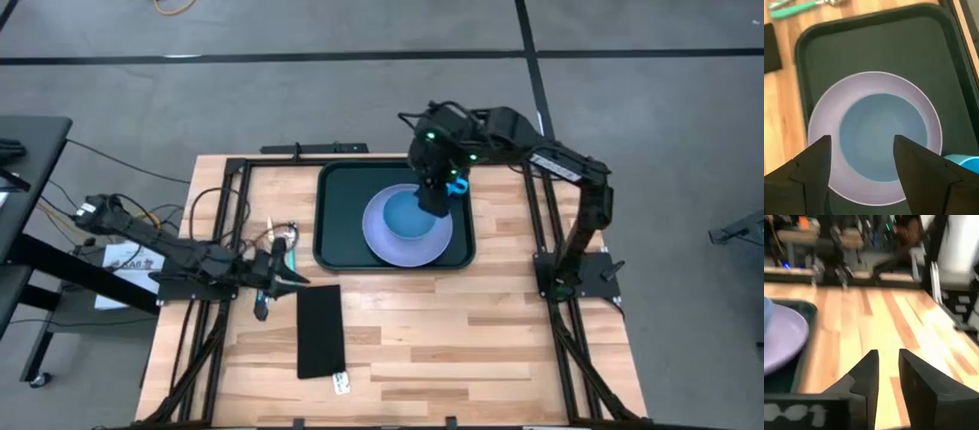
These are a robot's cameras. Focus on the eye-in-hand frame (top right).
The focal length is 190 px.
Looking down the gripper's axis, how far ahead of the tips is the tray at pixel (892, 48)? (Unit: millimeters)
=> 356
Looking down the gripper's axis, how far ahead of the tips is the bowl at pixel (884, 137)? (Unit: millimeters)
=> 242
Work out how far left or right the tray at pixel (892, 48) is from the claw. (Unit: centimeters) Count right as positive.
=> 9.5
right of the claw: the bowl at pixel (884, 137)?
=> Yes.
